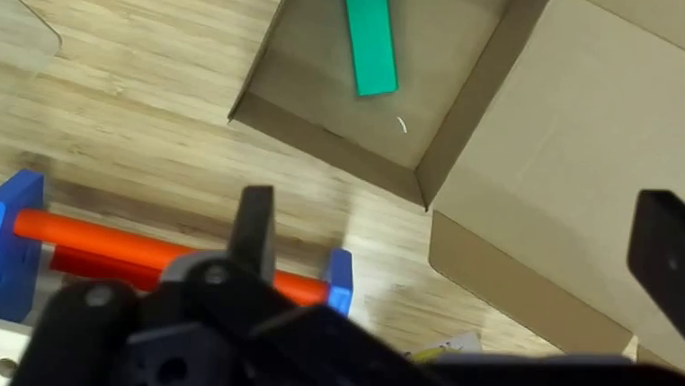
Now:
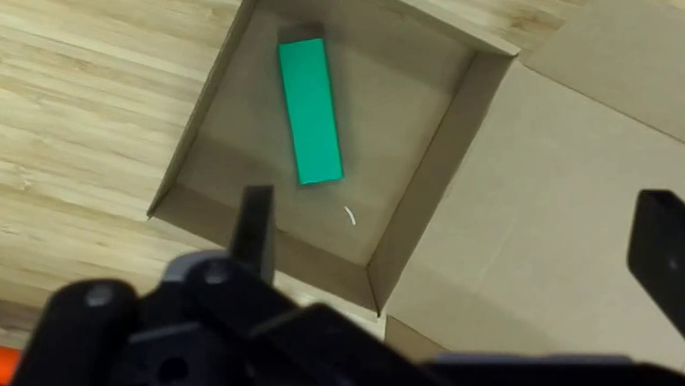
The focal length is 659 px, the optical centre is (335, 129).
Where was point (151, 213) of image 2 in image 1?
[231, 117]
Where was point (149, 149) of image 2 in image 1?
[225, 62]
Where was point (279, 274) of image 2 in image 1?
[340, 172]
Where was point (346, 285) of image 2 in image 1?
[398, 184]
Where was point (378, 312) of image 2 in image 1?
[425, 207]
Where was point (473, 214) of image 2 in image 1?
[514, 124]
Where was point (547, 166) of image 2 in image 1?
[584, 82]
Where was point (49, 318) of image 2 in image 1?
on the gripper
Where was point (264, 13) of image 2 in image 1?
out of view
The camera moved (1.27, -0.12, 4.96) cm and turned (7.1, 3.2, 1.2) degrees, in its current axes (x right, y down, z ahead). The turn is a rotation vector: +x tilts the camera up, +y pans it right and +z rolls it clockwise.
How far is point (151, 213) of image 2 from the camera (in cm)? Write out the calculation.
Same point in image 1: (231, 117)
Lens distortion: small
Corrected for the turn = (231, 117) rotated by (-7.1, -3.2, -1.2) degrees = (193, 202)
Disparity in x = 193 - 151 = 42 px
Pixels from centre = 193 - 335 = -142 px
Depth = (focal length * move right - pixels from centre * move ahead) / disparity = (659 * 1.27 - (-142) * 4.96) / 42 = (836.93 - (-704.32)) / 42 = 1541.25 / 42 = 36.7 cm
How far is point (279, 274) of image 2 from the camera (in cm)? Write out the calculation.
Same point in image 1: (340, 172)
Lens distortion: small
Corrected for the turn = (340, 172) rotated by (-7.1, -3.2, -1.2) degrees = (305, 255)
Disparity in x = 305 - 279 = 26 px
Pixels from centre = 305 - 335 = -30 px
Depth = (focal length * move right - pixels from centre * move ahead) / disparity = (659 * 1.27 - (-30) * 4.96) / 26 = (836.93 - (-148.8)) / 26 = 985.73 / 26 = 37.9 cm
